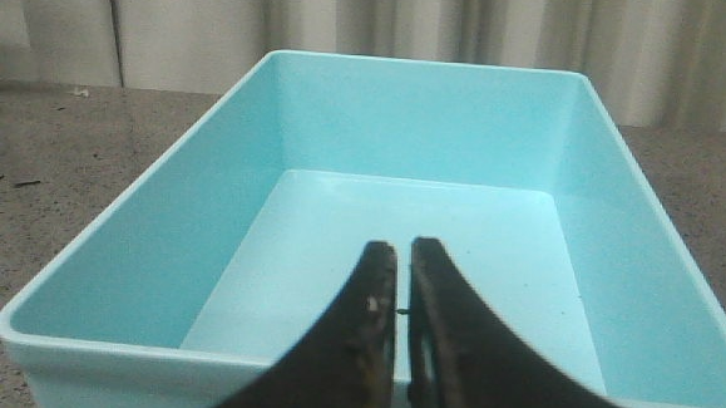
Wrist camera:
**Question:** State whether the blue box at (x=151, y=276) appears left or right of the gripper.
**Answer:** left

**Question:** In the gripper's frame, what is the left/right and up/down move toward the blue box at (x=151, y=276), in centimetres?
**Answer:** Left 11.2 cm / down 8.6 cm.

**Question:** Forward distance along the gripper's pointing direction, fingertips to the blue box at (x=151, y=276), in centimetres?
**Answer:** 14.7 cm.

